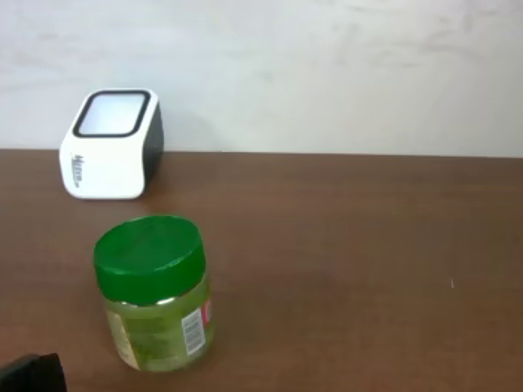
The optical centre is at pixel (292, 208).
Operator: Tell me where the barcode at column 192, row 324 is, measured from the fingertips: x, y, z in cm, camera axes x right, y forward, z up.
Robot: -6.2, 20.9, -3.8
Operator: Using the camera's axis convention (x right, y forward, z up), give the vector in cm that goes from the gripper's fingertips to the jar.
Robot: -8.5, 19.5, 0.8
